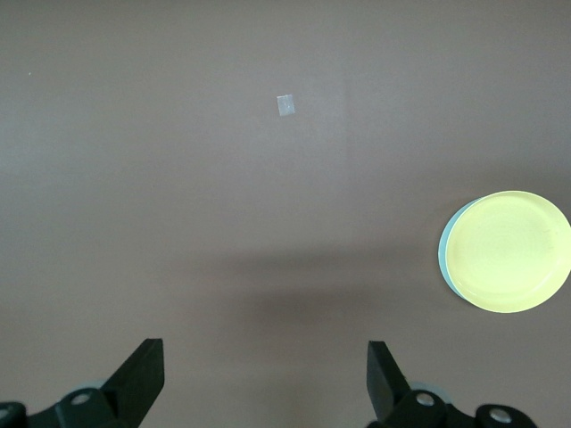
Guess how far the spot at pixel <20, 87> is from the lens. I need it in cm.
Maybe 55.0 cm.
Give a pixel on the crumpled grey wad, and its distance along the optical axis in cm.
I can't tell, because I don't see any crumpled grey wad.
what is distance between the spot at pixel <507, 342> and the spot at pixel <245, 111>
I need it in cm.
Best guess: 56.6 cm.
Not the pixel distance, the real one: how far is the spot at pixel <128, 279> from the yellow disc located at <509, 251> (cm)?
It comes to 62.1 cm.
